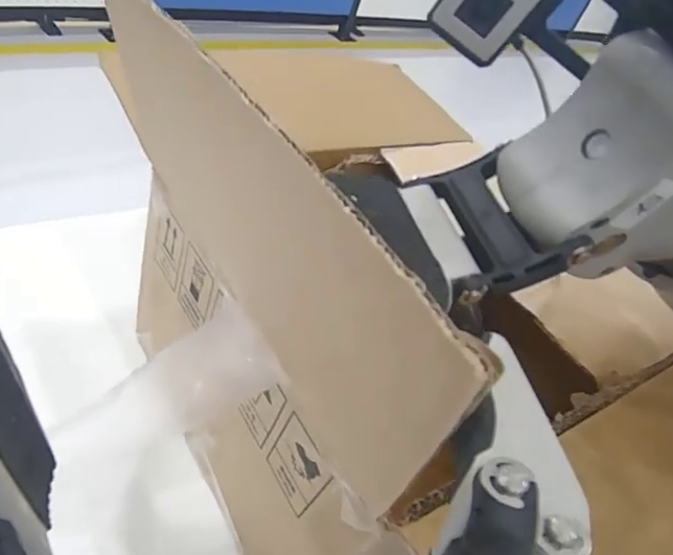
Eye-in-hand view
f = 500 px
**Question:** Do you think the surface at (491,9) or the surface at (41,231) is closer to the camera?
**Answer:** the surface at (491,9)

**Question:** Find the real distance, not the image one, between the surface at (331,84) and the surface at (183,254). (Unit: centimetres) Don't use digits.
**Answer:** twenty-four centimetres

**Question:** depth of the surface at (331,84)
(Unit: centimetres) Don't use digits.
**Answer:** forty-five centimetres

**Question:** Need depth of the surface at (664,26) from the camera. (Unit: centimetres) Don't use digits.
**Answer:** fourteen centimetres

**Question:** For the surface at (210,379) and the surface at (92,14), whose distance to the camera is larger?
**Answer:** the surface at (92,14)

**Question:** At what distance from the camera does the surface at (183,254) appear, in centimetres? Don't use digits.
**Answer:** twenty-eight centimetres

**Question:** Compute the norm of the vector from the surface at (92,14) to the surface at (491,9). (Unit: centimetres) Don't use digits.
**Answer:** two hundred fifty-three centimetres

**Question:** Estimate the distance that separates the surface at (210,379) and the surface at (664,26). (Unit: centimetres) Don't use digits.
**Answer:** twenty centimetres

